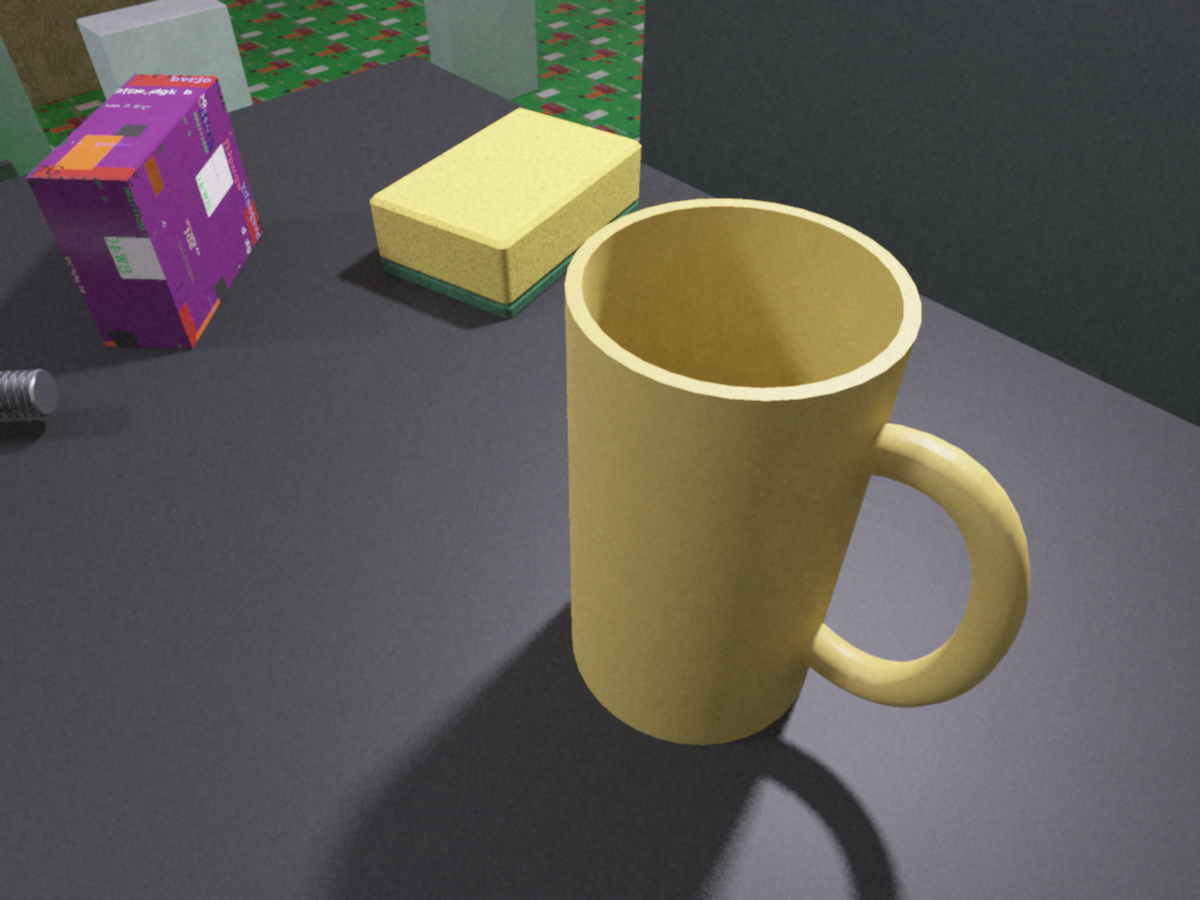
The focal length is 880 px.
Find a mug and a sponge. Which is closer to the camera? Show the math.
Mug: at (751, 473), depth ≈ 15.3 cm
Sponge: at (506, 209), depth ≈ 34.4 cm
Depths: 15.3 < 34.4
Closer: mug
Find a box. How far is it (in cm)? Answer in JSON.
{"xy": [151, 209], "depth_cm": 30.1}
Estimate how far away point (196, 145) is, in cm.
33.1
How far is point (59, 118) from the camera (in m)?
2.463
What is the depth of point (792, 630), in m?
0.194
